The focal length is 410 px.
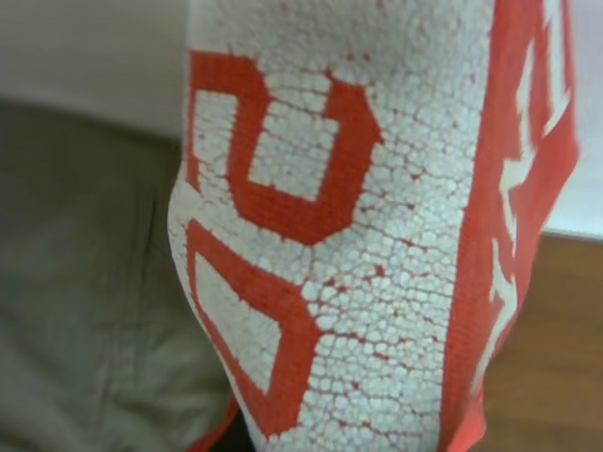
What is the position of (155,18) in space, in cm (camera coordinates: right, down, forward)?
(-7.8, -11.1, 22.3)

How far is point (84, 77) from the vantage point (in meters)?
0.280

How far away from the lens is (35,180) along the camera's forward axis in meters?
0.293

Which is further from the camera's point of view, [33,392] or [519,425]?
[519,425]

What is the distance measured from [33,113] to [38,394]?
0.194 meters

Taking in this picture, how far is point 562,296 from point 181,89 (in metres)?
0.329

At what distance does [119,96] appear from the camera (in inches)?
11.51

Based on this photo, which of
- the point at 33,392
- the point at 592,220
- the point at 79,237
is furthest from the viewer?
the point at 592,220

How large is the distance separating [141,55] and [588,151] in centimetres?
28.6

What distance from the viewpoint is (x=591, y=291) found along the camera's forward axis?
0.315 m

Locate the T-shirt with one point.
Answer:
(342, 251)

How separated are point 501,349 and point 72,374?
0.296 metres

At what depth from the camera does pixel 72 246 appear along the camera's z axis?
0.274 meters

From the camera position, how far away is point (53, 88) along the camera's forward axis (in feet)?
0.978

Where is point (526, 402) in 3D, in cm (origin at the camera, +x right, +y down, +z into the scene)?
(16.7, 13.1, 28.8)

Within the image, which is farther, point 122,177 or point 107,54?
point 122,177

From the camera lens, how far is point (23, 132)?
303mm

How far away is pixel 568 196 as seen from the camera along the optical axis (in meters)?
0.297
